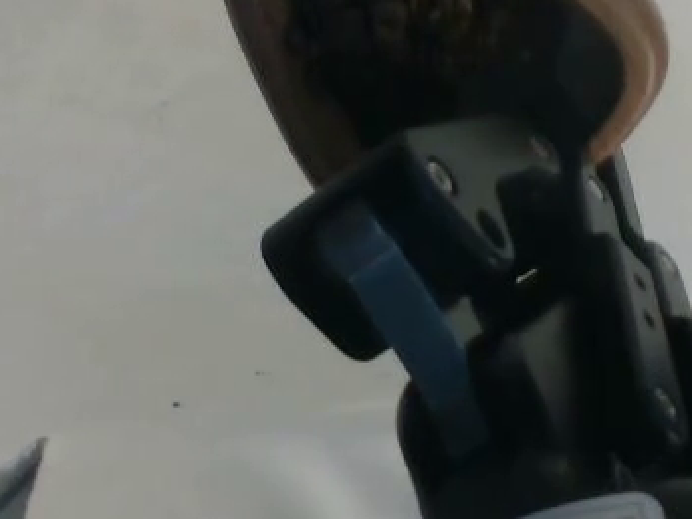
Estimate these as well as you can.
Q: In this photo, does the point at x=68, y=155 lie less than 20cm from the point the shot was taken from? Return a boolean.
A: False
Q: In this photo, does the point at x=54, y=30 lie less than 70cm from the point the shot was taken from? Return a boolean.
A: True
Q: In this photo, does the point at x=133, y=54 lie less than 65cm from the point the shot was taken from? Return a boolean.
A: True
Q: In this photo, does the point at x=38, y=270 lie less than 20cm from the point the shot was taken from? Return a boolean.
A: False
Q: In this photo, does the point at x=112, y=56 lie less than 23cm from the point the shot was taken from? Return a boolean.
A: False
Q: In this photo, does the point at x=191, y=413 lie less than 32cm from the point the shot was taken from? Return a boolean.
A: False
